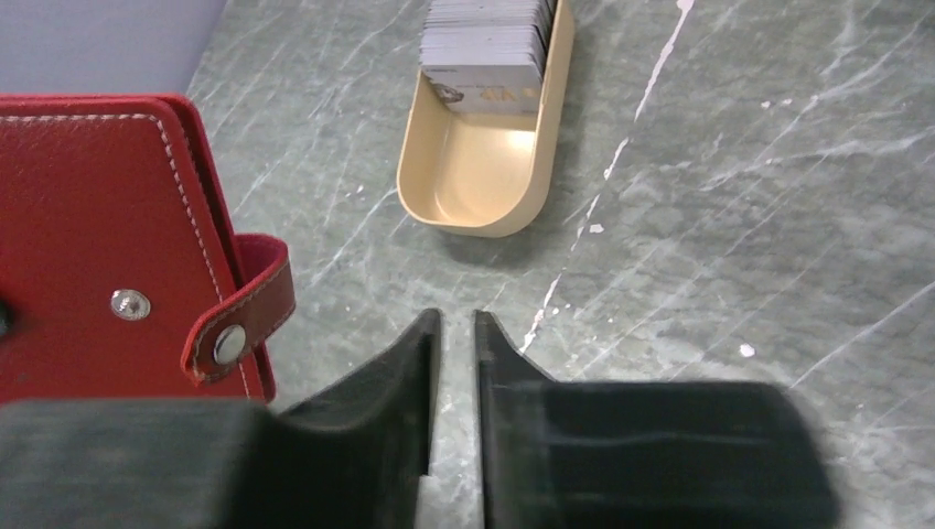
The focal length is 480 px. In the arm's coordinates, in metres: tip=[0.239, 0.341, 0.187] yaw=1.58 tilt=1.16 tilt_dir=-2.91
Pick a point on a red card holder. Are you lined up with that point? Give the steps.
Red card holder: pixel (147, 298)
Spot straight below the gripper: (593, 349)
Offset right in the image: about -0.056 m
Offset up in the image: about 0.003 m
Image right, in the arm's axes = (cos(yaw), sin(yaw)) = (cos(1.58), sin(1.58)) = (-0.009, 1.000)
Image up, in the arm's axes = (-sin(yaw), cos(yaw)) = (-1.000, -0.009)
Move = offset right * image right + offset up * image up = -0.056 * (-0.009, 1.000) + 0.003 * (-1.000, -0.009) = (-0.002, -0.056) m
Target = tip + move = (0.239, 0.341) + (-0.002, -0.056) = (0.237, 0.285) m
Distance to move = sqrt((-0.002)^2 + (-0.056)^2) = 0.056 m
Lined up (within 0.02 m)? 0.056 >= 0.02, so no
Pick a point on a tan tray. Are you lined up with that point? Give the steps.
Tan tray: pixel (475, 160)
Spot straight below the gripper: (593, 349)
Offset right in the image: about -0.079 m
Offset up in the image: about 0.141 m
Image right, in the arm's axes = (cos(yaw), sin(yaw)) = (cos(1.58), sin(1.58)) = (-0.009, 1.000)
Image up, in the arm's axes = (-sin(yaw), cos(yaw)) = (-1.000, -0.009)
Move = offset right * image right + offset up * image up = -0.079 * (-0.009, 1.000) + 0.141 * (-1.000, -0.009) = (-0.140, -0.080) m
Target = tip + move = (0.239, 0.341) + (-0.140, -0.080) = (0.099, 0.261) m
Distance to move = sqrt((-0.140)^2 + (-0.080)^2) = 0.161 m
Lined up (within 0.02 m)? 0.161 >= 0.02, so no
